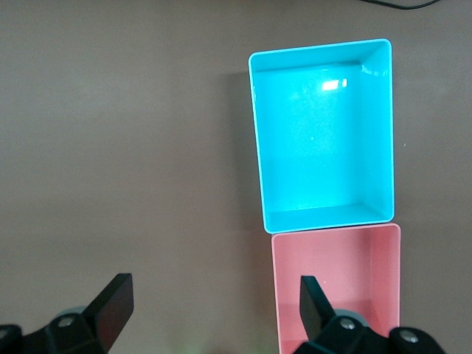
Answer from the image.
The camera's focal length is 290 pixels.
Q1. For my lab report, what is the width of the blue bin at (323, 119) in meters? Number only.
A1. 0.252

